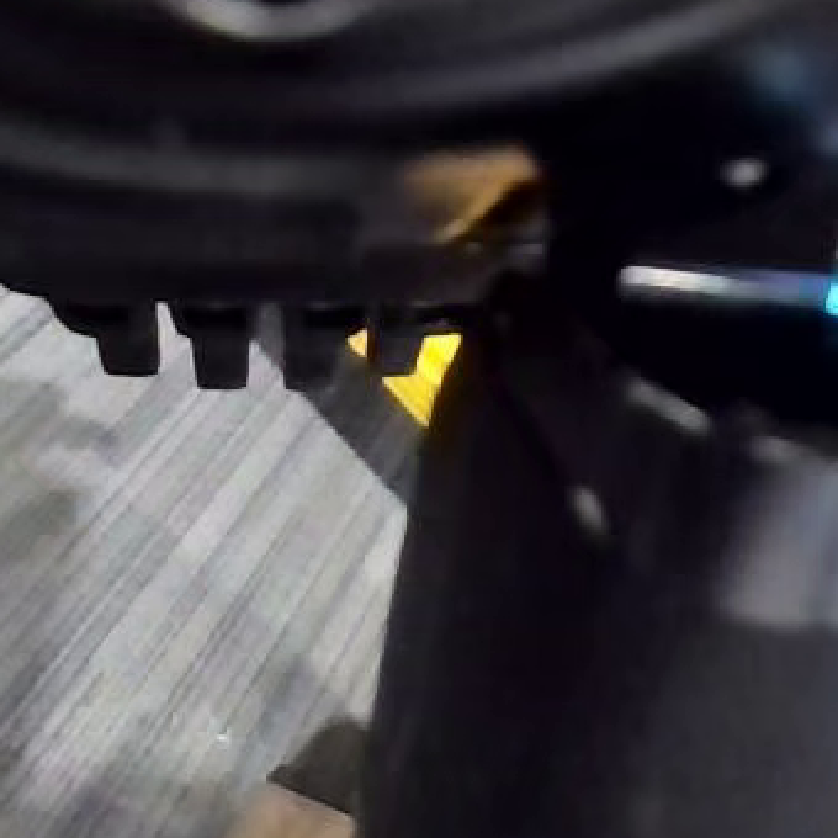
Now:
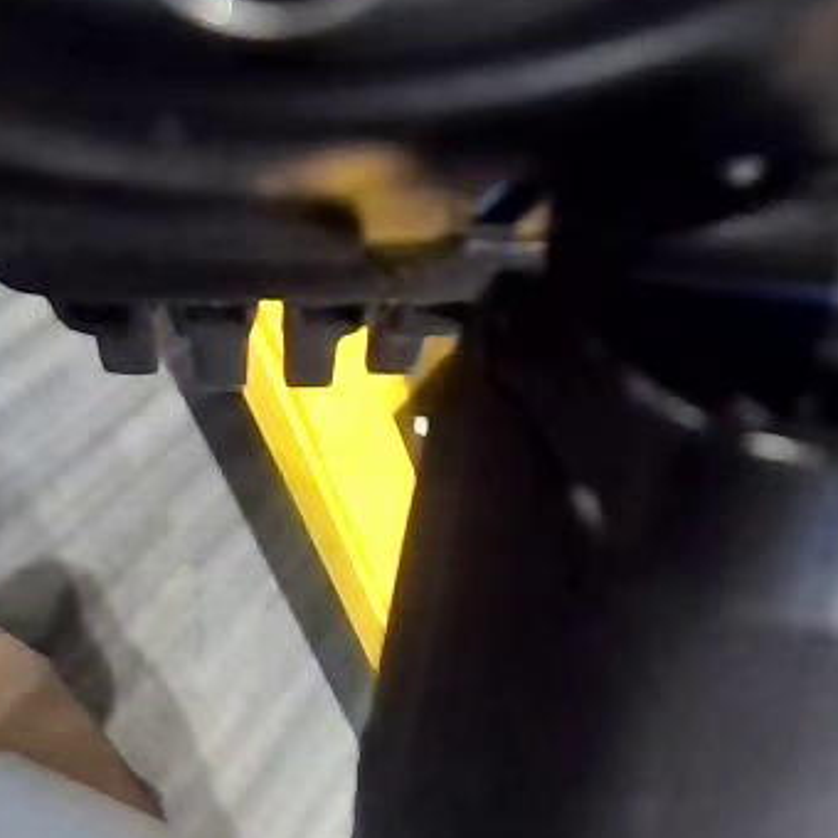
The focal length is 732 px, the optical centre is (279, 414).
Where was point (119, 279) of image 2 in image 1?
on the gripper
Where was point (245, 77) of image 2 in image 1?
on the gripper
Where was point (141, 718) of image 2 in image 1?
out of view
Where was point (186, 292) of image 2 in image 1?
on the gripper
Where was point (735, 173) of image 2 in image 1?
on the gripper
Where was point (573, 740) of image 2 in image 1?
on the gripper
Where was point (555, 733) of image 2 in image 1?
on the gripper
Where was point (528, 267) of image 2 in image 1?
on the gripper
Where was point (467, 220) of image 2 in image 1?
on the gripper
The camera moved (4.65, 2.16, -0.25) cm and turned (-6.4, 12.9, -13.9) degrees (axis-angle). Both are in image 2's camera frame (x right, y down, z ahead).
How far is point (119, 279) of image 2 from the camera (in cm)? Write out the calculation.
Match in image 1: it moves with the camera, so can't triangulate
Depth: about 7.7 cm
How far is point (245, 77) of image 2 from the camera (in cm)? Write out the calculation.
Match in image 1: it moves with the camera, so can't triangulate
Depth: about 4.9 cm
